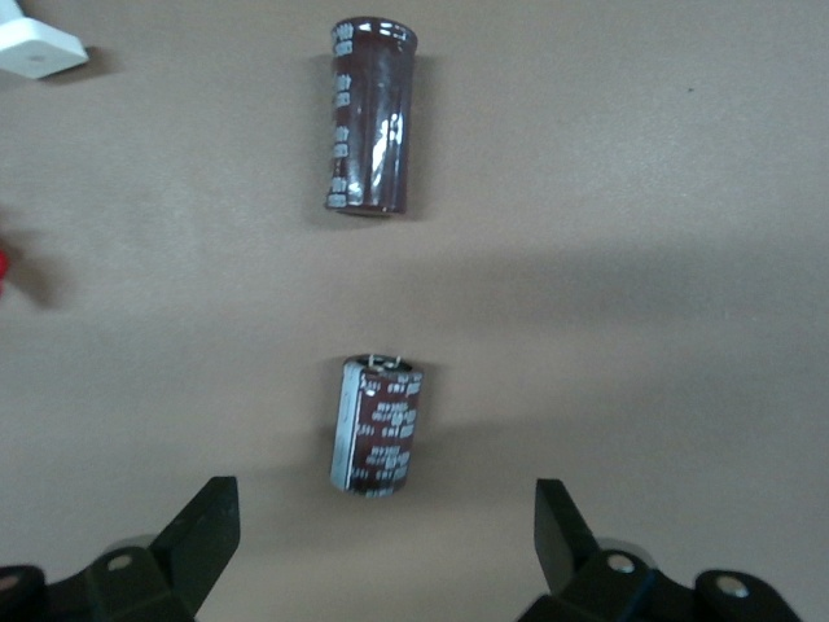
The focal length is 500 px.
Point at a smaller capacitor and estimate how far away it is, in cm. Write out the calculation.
Location: (378, 425)
Edge pixels: (366, 497), (385, 357)
Size in pixels = sqrt((385 - 366)^2 + (497 - 357)^2) = 141 px
Real size: about 5.2 cm
Distance from the camera = focal length * real size / size in pixels = 500 * 5.2 / 141 = 18.4 cm
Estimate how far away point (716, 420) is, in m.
0.21
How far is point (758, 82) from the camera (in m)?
0.19
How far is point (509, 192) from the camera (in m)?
0.20
